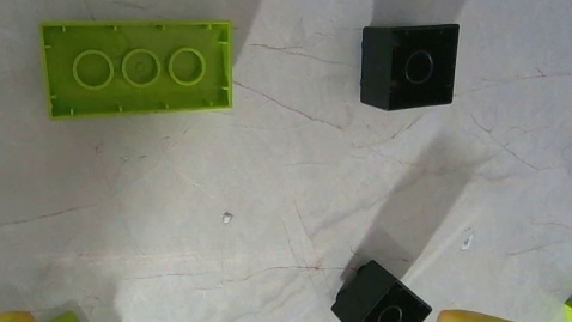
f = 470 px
How far away does the black cube at pixel (x=407, y=61) sit from the point where this was shot (cm)? 18.0cm
What's the depth of the lime-green lego at pixel (x=125, y=67) in this frame (cm)? 15.8cm
Measure the lime-green lego at pixel (x=125, y=67) for me, longest side. (in cm) 6.3cm
